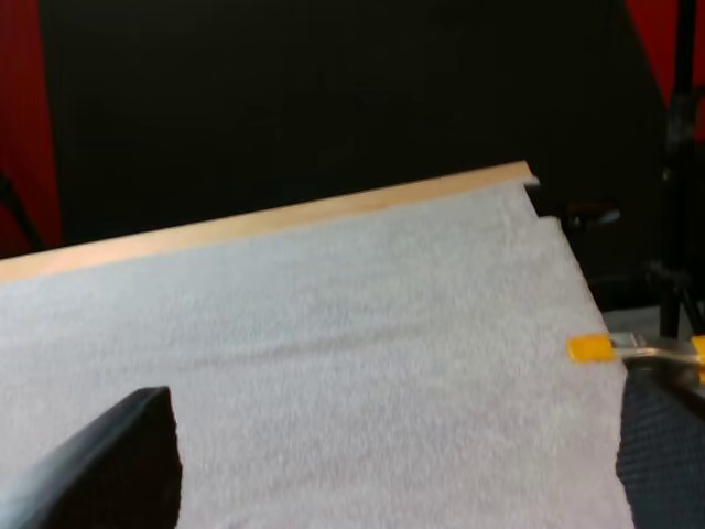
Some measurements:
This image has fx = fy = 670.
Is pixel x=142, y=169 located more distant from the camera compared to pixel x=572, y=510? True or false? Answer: true
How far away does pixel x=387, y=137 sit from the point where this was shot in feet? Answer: Estimated at 4.4 feet.
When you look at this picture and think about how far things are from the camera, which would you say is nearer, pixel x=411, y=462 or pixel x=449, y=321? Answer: Pixel x=411, y=462 is closest.
